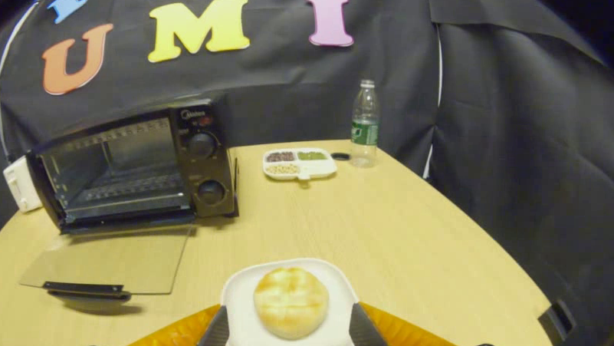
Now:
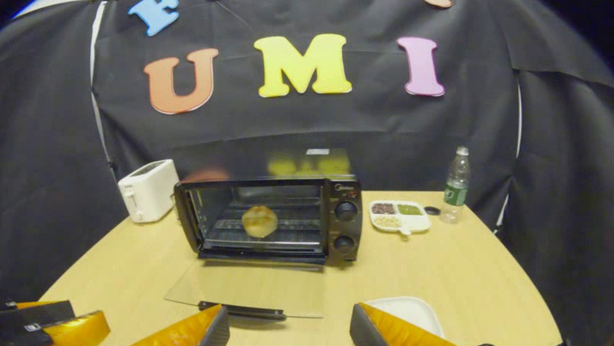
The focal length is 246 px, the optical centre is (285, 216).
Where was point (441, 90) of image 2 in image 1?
[349, 40]
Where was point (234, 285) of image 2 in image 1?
[93, 261]
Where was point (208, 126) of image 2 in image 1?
[97, 100]
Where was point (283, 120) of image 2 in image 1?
[175, 83]
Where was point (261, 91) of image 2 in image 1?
[151, 56]
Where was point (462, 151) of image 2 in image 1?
[367, 84]
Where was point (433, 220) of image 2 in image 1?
[341, 165]
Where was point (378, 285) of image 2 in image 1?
[268, 245]
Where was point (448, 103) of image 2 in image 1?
[358, 53]
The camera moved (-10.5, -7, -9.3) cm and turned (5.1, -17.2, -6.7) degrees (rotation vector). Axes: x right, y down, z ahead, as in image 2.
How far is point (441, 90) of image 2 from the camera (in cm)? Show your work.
In image 1: (349, 40)
Lens distortion: too large to triangulate
Estimated depth: about 69.4 cm
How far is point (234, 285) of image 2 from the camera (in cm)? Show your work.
In image 1: (93, 261)
Lens distortion: too large to triangulate
Estimated depth: about 44.2 cm
